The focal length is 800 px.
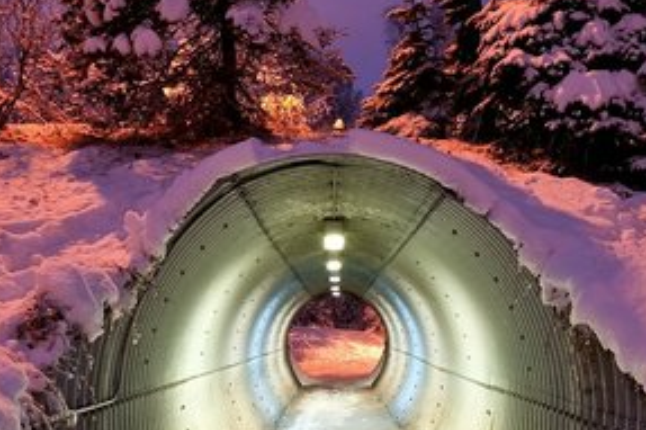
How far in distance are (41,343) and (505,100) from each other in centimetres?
883

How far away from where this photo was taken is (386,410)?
17.7 m

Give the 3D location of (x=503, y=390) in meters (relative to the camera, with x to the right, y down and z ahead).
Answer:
(1.94, 1.89, 8.48)

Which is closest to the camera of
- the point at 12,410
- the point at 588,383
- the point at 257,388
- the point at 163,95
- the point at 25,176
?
the point at 12,410

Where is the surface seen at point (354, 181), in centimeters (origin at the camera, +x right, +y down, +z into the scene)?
(35, -36, 895)

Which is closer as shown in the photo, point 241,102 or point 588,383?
point 588,383

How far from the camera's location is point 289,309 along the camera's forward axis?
64.9ft

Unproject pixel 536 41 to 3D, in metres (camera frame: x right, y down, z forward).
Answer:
(3.20, -2.58, 12.18)

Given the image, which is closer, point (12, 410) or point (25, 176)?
point (12, 410)

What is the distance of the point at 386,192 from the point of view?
9.03 m

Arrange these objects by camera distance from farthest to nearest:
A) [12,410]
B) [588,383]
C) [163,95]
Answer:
1. [163,95]
2. [588,383]
3. [12,410]

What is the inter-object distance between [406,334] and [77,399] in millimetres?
12223

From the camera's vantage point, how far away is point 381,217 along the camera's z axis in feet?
34.3

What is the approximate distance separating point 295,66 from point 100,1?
3.12 meters

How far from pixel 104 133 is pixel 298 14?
11.8 ft

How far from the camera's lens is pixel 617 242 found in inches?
269

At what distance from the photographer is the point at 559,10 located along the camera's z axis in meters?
12.3

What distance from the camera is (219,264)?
9.46 m

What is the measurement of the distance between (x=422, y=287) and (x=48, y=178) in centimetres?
589

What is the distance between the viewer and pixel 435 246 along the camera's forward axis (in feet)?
32.3

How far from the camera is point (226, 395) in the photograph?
39.3 feet

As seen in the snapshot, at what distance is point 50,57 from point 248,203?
253 inches

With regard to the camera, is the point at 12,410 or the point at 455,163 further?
the point at 455,163
